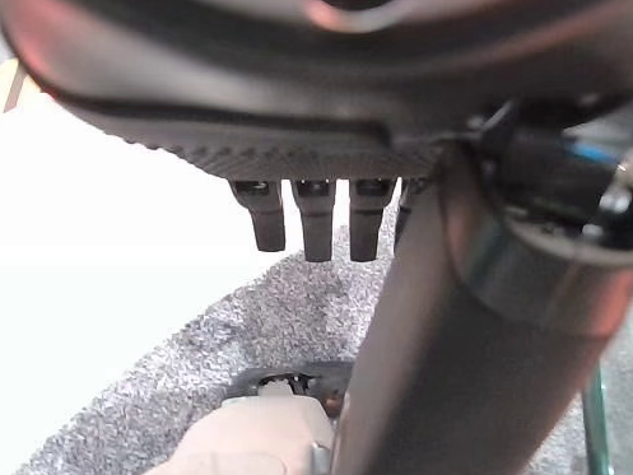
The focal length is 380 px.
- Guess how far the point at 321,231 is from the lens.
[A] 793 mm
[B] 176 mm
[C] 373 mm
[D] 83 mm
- B
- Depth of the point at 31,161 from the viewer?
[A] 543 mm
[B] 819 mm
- A
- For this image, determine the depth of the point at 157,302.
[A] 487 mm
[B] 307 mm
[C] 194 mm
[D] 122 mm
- A
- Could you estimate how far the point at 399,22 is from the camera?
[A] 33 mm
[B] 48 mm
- B
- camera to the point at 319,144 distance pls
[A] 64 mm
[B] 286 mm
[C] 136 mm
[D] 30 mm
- A
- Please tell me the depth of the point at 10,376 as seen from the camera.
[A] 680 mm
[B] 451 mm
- B
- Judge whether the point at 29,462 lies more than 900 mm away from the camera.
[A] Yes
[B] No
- B
